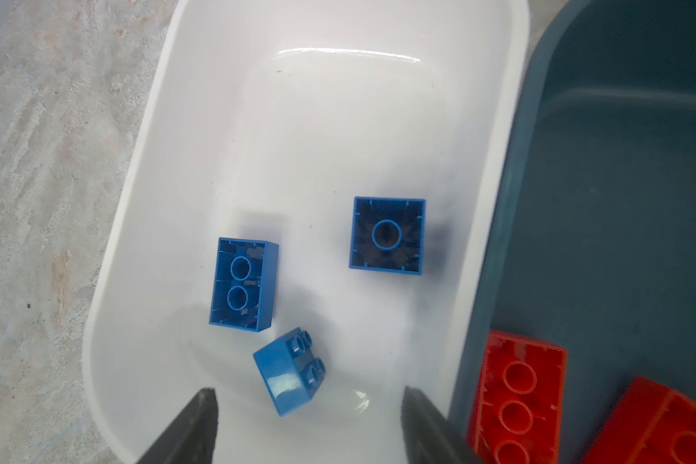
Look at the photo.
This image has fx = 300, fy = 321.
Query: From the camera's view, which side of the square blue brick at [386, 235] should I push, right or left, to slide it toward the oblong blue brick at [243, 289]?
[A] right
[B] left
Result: A
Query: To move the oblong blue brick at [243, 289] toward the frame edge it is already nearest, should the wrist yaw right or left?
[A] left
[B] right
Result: B
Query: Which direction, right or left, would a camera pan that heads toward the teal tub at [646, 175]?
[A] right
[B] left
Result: A
